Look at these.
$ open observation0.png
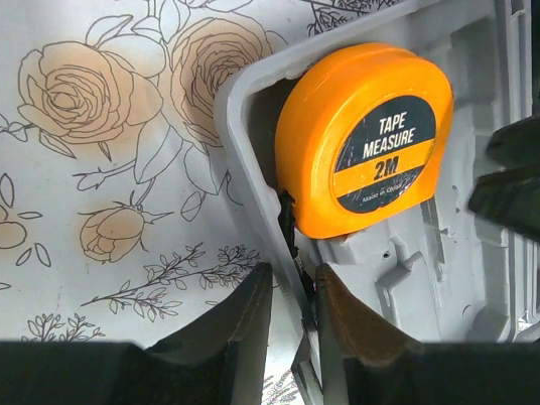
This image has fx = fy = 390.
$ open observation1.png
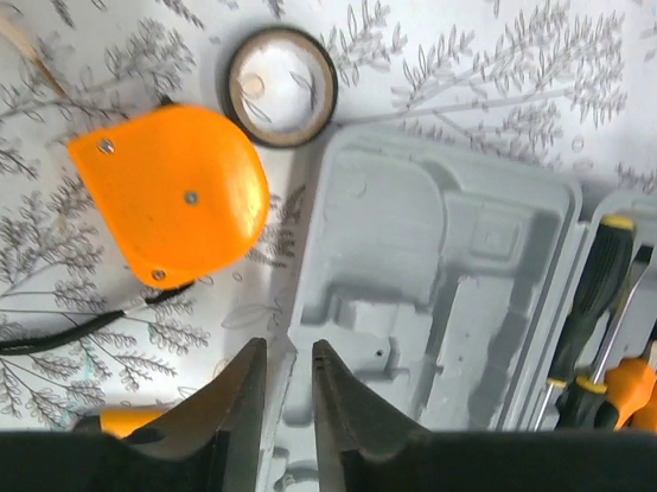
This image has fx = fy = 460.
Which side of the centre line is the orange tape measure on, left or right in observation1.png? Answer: left
